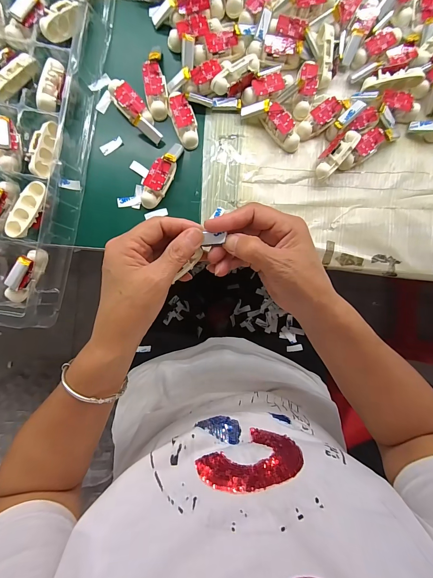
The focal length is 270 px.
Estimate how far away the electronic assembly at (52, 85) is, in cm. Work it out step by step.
Edges: (56, 59), (45, 112)
Real size ≈ 5.8 cm
Apparent size = √((56 − 45)² + (112 − 59)²) = 54 px
Distance from the camera = focal length × real size ÷ apparent size = 270 × 5.8 ÷ 54 = 29.0 cm
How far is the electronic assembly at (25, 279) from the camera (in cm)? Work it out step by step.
Edges: (41, 249), (9, 301)
Real size ≈ 6.7 cm
Apparent size = √((41 − 9)² + (301 − 249)²) = 61 px
Distance from the camera = focal length × real size ÷ apparent size = 270 × 6.7 ÷ 61 = 29.7 cm
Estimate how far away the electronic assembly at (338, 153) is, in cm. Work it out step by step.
Edges: (357, 132), (315, 177)
Real size ≈ 7.1 cm
Apparent size = √((357 − 315)² + (177 − 132)²) = 62 px
Distance from the camera = focal length × real size ÷ apparent size = 270 × 7.1 ÷ 62 = 30.9 cm
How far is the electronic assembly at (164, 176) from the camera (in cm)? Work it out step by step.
Edges: (177, 143), (144, 207)
Real size ≈ 8.4 cm
Apparent size = √((177 − 144)² + (207 − 143)²) = 72 px
Distance from the camera = focal length × real size ÷ apparent size = 270 × 8.4 ÷ 72 = 31.5 cm
